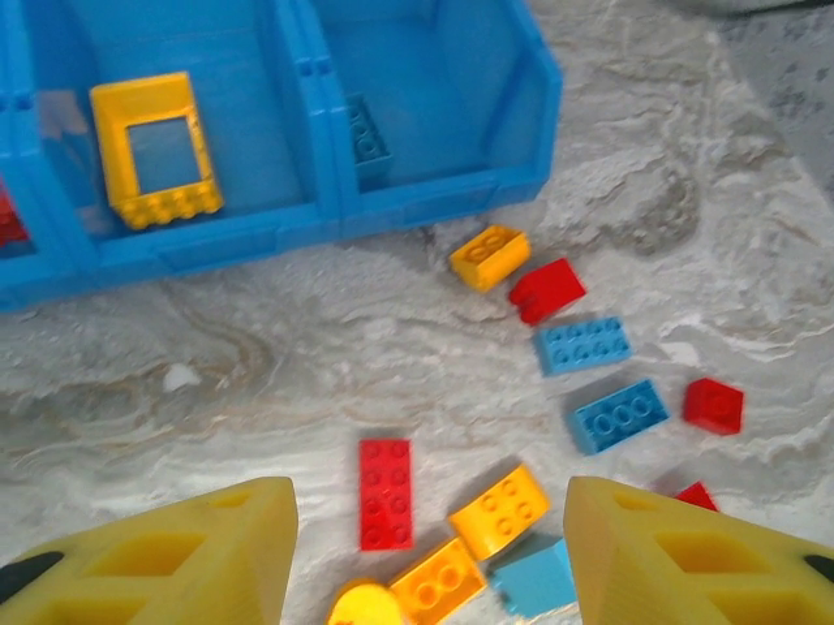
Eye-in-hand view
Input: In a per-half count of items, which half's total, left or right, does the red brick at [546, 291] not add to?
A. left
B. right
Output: A
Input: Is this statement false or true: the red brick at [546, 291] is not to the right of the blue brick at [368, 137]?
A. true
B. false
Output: B
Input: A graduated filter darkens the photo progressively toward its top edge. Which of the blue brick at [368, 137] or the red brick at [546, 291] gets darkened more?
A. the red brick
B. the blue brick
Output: B
